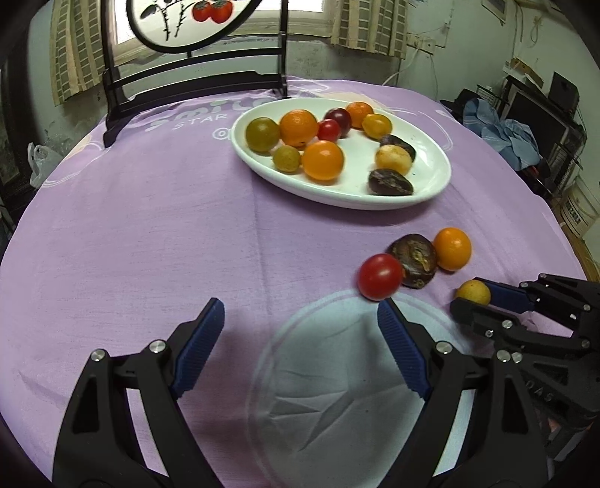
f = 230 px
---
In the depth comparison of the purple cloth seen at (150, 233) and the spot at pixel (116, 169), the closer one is the purple cloth seen at (150, 233).
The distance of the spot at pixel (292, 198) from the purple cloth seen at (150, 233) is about 0.13 meters.
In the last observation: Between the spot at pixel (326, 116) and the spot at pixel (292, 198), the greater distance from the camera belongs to the spot at pixel (326, 116).
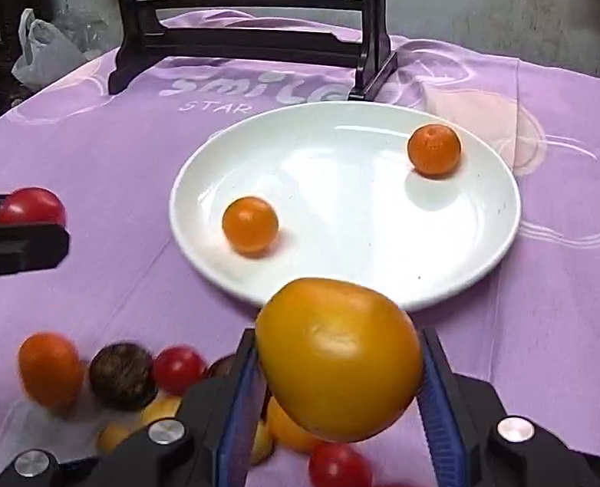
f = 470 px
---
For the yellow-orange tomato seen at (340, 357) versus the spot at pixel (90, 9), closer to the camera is the yellow-orange tomato seen at (340, 357).
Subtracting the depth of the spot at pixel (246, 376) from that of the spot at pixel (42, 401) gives 0.13 meters.
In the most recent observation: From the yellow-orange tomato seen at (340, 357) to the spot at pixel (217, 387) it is 0.03 meters.
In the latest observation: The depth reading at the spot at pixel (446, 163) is 0.36 meters.
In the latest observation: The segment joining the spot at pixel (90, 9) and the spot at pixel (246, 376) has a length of 1.69 meters.
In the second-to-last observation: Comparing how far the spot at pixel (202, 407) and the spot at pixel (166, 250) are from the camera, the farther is the spot at pixel (166, 250).
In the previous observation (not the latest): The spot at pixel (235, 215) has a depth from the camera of 0.18 meters.
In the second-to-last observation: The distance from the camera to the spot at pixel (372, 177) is 0.19 meters.
